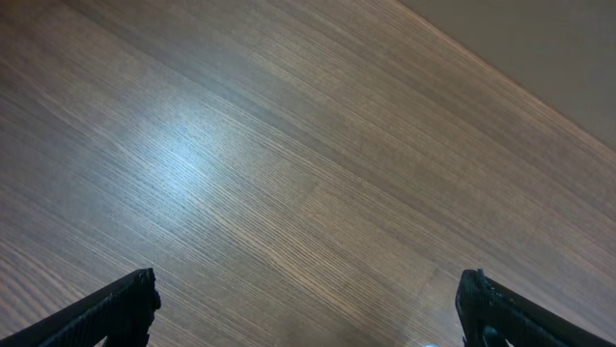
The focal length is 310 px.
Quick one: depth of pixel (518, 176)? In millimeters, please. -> Roughly 398 millimeters
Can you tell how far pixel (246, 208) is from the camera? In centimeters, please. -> Roughly 34.1 centimeters
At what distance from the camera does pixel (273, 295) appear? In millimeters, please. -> Roughly 322 millimeters
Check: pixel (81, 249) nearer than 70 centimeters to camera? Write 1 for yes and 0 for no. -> 1
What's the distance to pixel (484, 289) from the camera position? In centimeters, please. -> Roughly 8.1 centimeters
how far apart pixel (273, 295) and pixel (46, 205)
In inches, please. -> Roughly 9.7 inches
